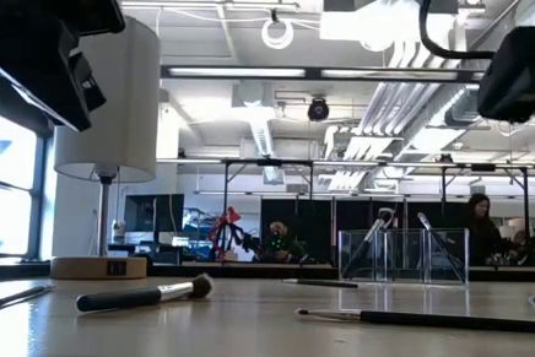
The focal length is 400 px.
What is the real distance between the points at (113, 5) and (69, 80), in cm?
8.4
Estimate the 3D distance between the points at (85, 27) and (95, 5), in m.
0.03
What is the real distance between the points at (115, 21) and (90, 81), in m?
0.07
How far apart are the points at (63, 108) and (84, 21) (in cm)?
9.8
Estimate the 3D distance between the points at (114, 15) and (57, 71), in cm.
8.4
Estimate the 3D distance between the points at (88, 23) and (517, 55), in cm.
33.7
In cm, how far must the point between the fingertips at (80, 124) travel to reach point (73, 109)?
1.1
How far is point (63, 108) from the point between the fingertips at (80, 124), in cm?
1.6
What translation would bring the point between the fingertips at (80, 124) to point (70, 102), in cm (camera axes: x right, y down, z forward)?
-0.5, -1.6, -0.5
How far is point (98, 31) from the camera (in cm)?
35.7
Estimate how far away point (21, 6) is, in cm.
29.0
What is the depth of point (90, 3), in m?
0.33
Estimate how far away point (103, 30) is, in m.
0.36
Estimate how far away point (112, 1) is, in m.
0.33
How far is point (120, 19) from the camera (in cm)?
34.8
